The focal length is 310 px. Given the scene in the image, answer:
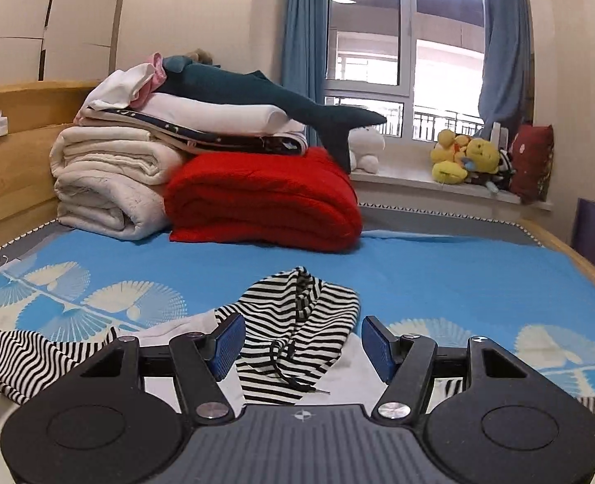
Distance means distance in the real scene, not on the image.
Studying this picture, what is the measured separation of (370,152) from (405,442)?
1.390m

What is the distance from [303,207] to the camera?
0.810 meters

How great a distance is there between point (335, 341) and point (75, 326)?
1.685ft

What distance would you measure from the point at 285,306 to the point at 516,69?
2.054m

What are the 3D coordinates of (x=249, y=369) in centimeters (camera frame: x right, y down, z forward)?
(-7.4, 19.2, 43.4)

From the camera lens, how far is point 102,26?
1135mm

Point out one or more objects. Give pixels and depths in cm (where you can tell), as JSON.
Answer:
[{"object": "folded cream blanket", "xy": [105, 186], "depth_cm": 86.2}, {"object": "dark teal shark toy", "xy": [266, 95], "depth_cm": 95.1}, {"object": "dark drawstring", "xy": [302, 387], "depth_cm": 40.5}, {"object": "folded red blanket", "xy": [262, 194], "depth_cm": 81.6}, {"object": "blue sheet", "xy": [451, 269], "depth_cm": 78.2}, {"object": "window sill", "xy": [410, 182]}]

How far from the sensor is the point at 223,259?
2.671 feet

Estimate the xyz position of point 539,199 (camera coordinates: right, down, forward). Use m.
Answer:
(1.154, -0.213, 1.127)

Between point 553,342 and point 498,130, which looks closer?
point 553,342

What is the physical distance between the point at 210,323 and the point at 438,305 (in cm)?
47.8

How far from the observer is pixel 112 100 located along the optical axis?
890 millimetres

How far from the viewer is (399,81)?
1908 mm

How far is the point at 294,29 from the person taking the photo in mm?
1644

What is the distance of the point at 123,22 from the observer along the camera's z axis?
1216mm

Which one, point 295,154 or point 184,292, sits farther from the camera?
point 295,154

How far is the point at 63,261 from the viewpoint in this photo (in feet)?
2.420

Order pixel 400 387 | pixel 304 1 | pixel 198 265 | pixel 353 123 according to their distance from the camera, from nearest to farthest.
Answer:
pixel 400 387, pixel 198 265, pixel 353 123, pixel 304 1
